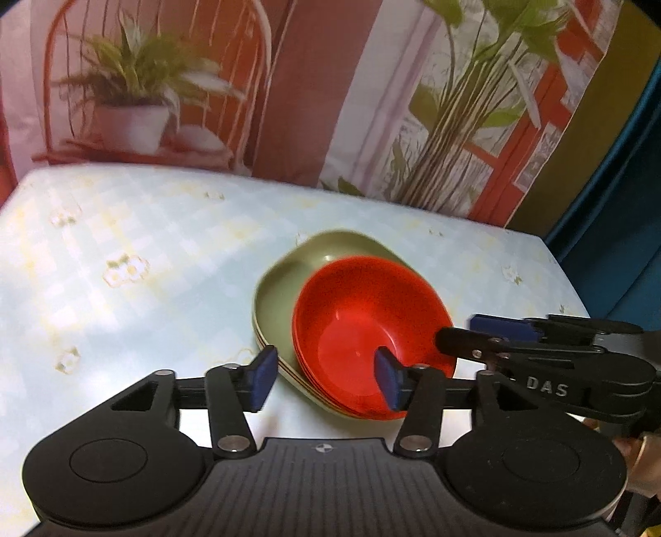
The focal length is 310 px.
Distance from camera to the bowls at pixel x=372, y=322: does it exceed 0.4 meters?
nope
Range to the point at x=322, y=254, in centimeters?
27.5
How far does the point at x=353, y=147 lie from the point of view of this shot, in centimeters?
45.9
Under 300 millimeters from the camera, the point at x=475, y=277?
nope
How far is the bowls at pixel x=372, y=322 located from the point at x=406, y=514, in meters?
0.191
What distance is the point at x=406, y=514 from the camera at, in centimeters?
3.9
